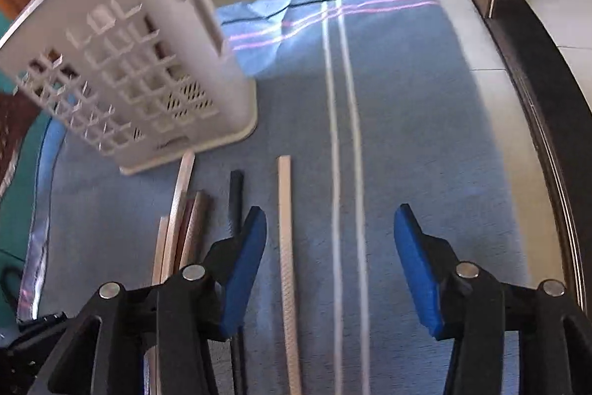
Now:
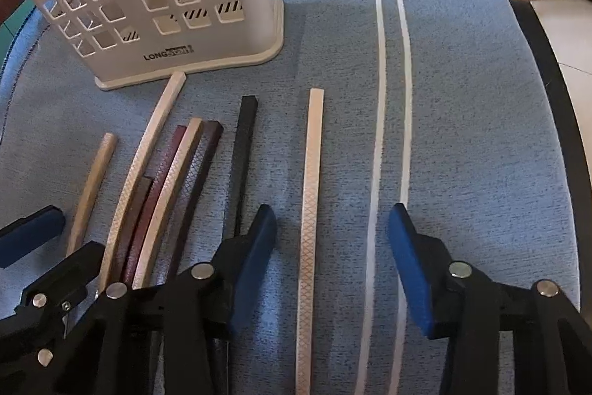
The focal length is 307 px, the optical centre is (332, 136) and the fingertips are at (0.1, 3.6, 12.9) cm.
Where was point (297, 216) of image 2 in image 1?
[277, 258]
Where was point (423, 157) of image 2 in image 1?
[373, 197]
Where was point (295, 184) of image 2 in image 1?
[274, 234]
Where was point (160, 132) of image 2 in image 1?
[177, 206]
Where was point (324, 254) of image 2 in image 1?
[302, 283]
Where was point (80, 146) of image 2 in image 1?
[116, 223]
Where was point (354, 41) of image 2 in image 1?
[310, 107]
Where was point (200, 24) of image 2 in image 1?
[187, 120]
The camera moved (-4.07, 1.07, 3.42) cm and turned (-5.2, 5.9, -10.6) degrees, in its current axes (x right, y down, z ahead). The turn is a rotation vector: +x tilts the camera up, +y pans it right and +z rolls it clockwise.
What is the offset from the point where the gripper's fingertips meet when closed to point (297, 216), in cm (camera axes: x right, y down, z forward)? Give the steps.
In image 1: (277, 258)
Lens distortion: small
With the camera's turn undone = (277, 258) rotated by (5.2, -5.9, 10.6) degrees = (227, 215)
Disparity in x = 227 - 297 = -70 px
Pixels from centre = 227 - 332 = -105 px
Depth = (focal length * move right - pixels from centre * move ahead) / disparity = (307 * (-4.07) - (-105) * 3.42) / (-70) = (-1249.49 - (-359.1)) / (-70) = -890.39 / (-70) = 12.7 cm
Right of the camera = (x - centre x) * depth / focal length = (297 - 332) * 12.7 / 307 = -1.4 cm
Down from the camera = (y - centre y) * depth / focal length = (216 - 136) * 12.7 / 307 = 3.3 cm
Offset = (right, down, depth) - fingertips = (-1.4, 3.3, 12.7) - (0.1, 3.6, 12.9) = (-1.5, -0.3, -0.2) cm
Between the fingers? yes
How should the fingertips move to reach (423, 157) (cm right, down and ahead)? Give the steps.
In image 1: (373, 197)
Lens distortion: small
With the camera's turn undone = (373, 197) rotated by (5.2, -5.9, 10.6) degrees = (332, 172)
Disparity in x = 332 - 423 = -91 px
Pixels from centre = 332 - 332 = 0 px
Depth = (focal length * move right - pixels from centre * move ahead) / disparity = (307 * (-4.07) - 0 * 3.42) / (-91) = (-1249.49 - 0) / (-91) = -1249.49 / (-91) = 13.7 cm
Right of the camera: about 4.2 cm
Down from the camera: about 1.0 cm
Offset = (right, down, depth) - fingertips = (4.2, 1.0, 13.7) - (0.1, 3.6, 12.9) = (4.1, -2.6, 0.8) cm
Between the fingers? no
